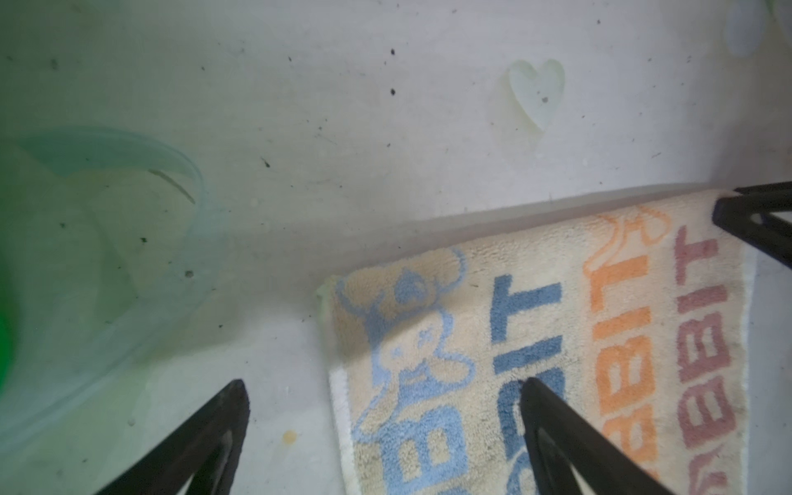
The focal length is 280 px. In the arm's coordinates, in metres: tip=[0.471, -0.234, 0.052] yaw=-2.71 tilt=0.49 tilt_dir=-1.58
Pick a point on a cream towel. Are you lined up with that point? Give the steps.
Cream towel: pixel (603, 305)
Where the gripper would land: (366, 353)
Error right in the image ≈ 0.133 m
Error up in the image ≈ 0.015 m
Image right, in the arm's axes = (cos(yaw), sin(yaw)) = (cos(-2.71), sin(-2.71)) = (-0.908, -0.418)
Image up, in the arm's axes = (-sin(yaw), cos(yaw)) = (0.418, -0.908)
Move = error right * image right + error up * image up = 0.133 * (-0.908, -0.418) + 0.015 * (0.418, -0.908) = (-0.114, -0.069) m
Target = tip + move = (0.471, -0.234) + (-0.114, -0.069) = (0.357, -0.303) m
Length of the move = sqrt((-0.114)^2 + (-0.069)^2) = 0.133 m
Lined up (within 0.02 m)? 0.133 >= 0.02, so no
